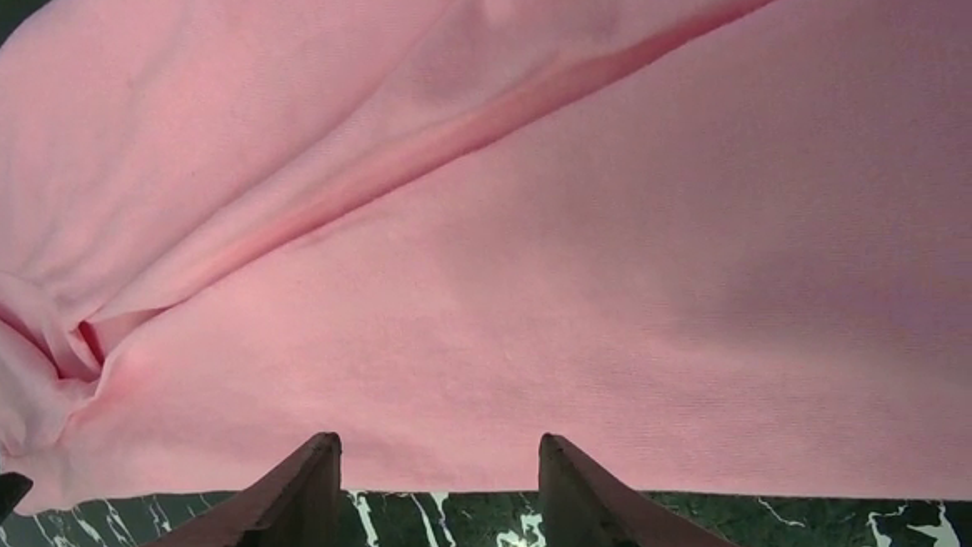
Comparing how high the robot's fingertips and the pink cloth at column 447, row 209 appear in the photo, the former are lower.
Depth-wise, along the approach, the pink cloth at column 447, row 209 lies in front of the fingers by 2.9 in.
